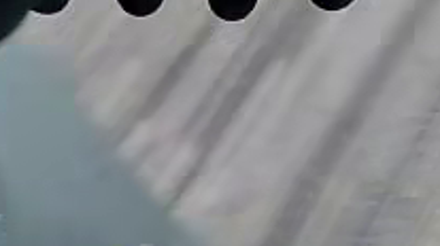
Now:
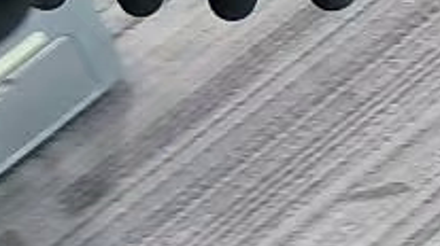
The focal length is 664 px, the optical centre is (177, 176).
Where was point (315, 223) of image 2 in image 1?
out of view
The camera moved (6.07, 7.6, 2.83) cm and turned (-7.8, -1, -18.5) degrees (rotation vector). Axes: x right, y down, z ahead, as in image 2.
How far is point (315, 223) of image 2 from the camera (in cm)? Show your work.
Match in image 1: out of view, so can't triangulate
Depth by eye ≈ 52.0 cm
